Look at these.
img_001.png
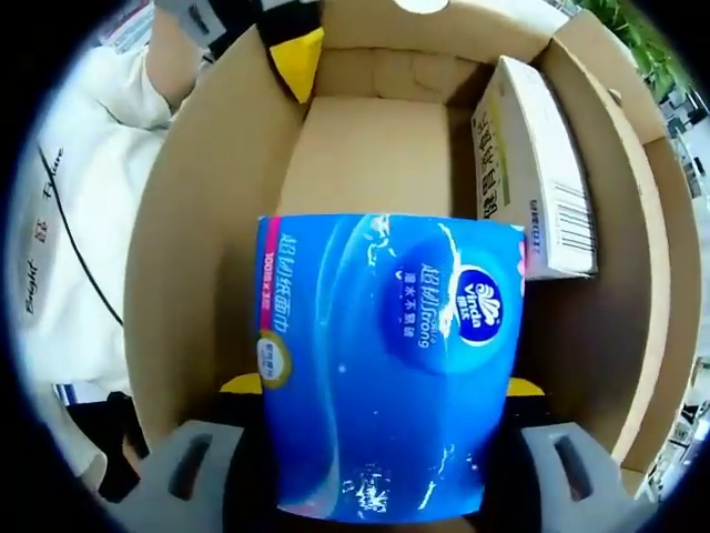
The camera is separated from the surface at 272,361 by 6.4 centimeters.
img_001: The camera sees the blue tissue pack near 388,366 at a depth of 6.2 centimeters.
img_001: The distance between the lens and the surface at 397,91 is 12.8 centimeters.
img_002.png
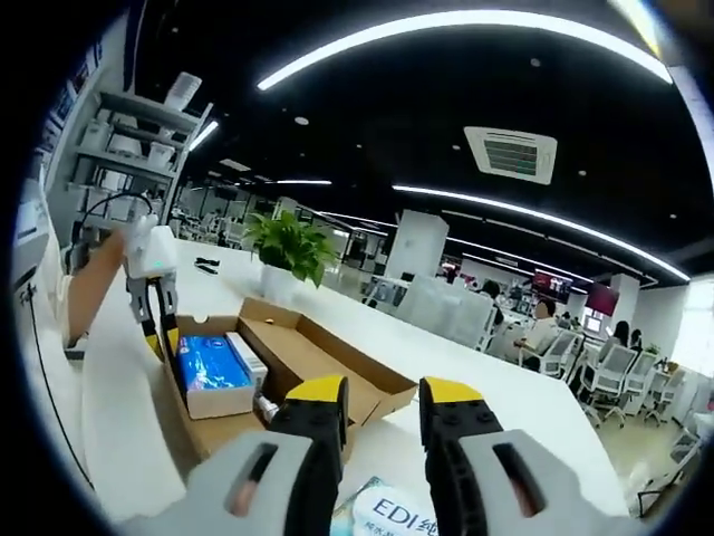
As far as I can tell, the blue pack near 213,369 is 24.0 centimeters from the camera.
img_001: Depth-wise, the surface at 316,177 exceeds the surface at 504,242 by 6.2 centimeters.
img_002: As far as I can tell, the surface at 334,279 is 524.1 centimeters from the camera.
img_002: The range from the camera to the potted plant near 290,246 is 77.6 centimeters.
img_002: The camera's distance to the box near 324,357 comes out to 39.5 centimeters.
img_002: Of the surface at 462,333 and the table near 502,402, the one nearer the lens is the table near 502,402.
